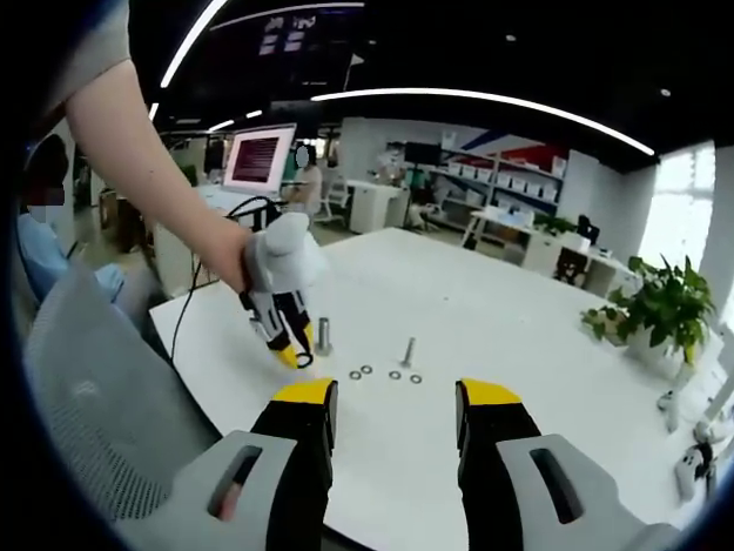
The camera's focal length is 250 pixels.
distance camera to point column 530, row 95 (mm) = 2569
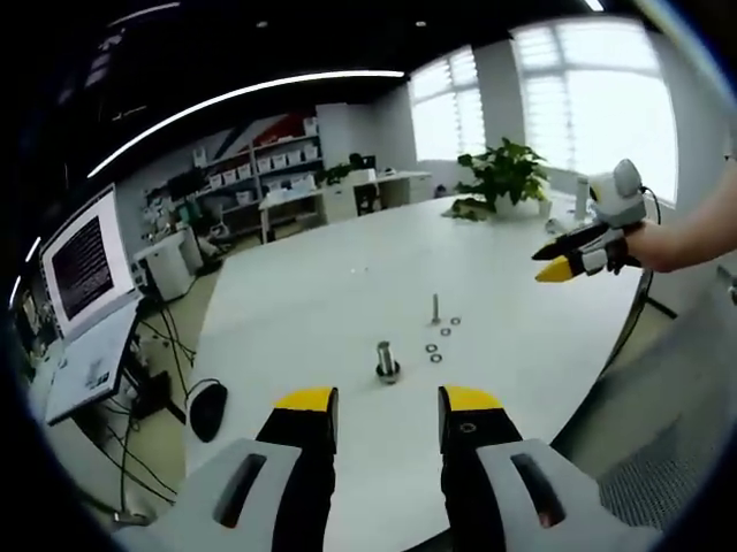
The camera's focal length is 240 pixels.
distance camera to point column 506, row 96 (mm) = 1955
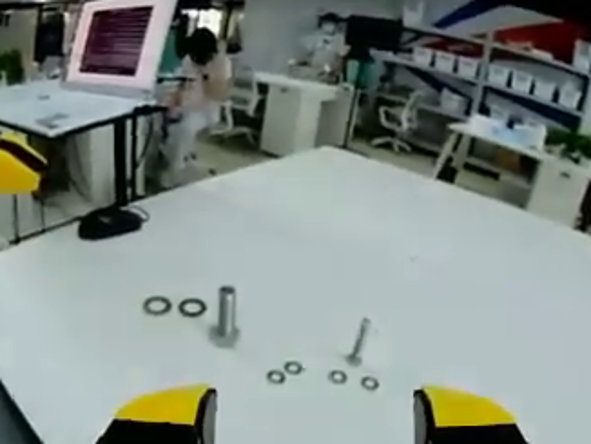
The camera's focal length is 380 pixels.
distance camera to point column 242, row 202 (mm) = 771
